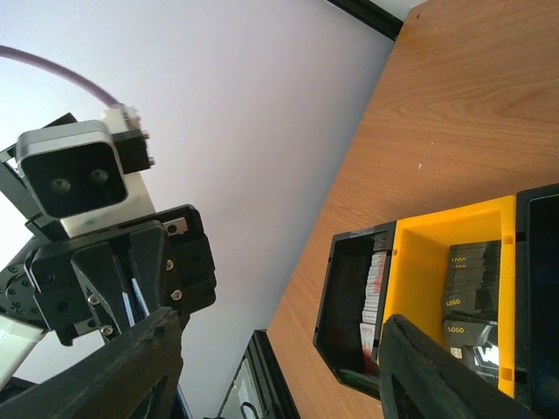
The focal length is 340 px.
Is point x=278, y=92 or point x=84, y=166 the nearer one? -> Point x=84, y=166 sits closer.
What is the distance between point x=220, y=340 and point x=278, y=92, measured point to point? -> About 56.8 cm apart.
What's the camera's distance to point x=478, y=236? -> The depth is 31.0 cm.
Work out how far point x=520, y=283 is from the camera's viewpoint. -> Roughly 21.9 cm.
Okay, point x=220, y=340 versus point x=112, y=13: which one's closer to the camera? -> Point x=112, y=13 is in front.
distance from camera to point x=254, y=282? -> Approximately 77.5 cm.
